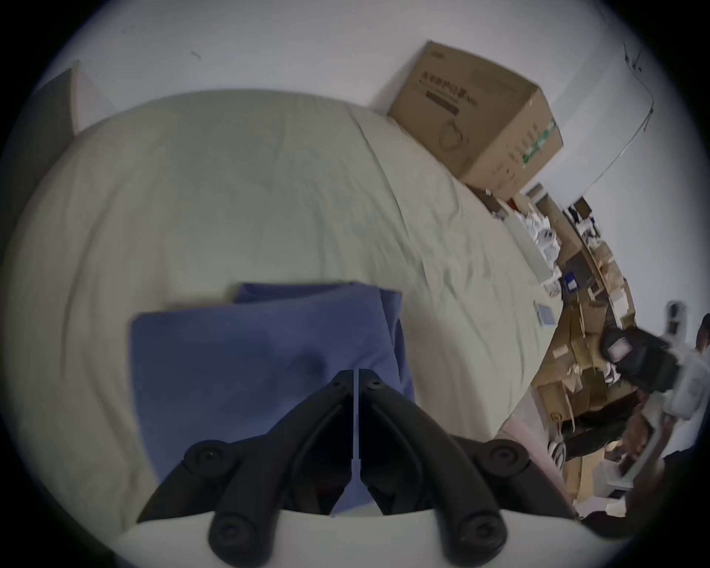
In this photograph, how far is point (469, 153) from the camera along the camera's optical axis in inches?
22.44

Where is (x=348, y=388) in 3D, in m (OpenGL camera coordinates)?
(-0.003, -0.045, -0.084)

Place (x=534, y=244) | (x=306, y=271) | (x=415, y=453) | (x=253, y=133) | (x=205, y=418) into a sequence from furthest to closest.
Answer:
1. (x=534, y=244)
2. (x=253, y=133)
3. (x=306, y=271)
4. (x=205, y=418)
5. (x=415, y=453)

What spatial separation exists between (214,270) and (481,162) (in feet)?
2.653

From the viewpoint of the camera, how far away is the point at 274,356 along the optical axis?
15.2 centimetres

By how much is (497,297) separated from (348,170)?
37.1cm

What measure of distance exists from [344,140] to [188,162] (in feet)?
1.106

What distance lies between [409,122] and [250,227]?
0.933 metres

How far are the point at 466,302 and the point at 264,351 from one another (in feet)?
0.929

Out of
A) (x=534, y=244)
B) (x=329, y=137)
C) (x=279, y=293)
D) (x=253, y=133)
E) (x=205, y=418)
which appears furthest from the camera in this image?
(x=534, y=244)

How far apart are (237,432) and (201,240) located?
18.1 cm

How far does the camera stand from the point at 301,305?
0.182 metres

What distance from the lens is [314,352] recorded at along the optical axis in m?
0.164

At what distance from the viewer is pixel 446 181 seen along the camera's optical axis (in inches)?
21.50

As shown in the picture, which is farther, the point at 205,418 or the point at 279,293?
the point at 279,293

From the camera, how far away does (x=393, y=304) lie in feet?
0.727

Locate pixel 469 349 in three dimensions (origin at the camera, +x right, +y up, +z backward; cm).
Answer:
(15.5, -8.7, -25.1)

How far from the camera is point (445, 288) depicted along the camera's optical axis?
0.288 metres

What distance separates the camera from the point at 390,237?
0.290 meters

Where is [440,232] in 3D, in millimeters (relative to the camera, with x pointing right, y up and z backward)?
(157, 96, -361)

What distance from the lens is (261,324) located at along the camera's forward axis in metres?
0.160

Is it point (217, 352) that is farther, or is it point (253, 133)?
point (253, 133)

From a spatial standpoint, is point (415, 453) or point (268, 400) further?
point (268, 400)
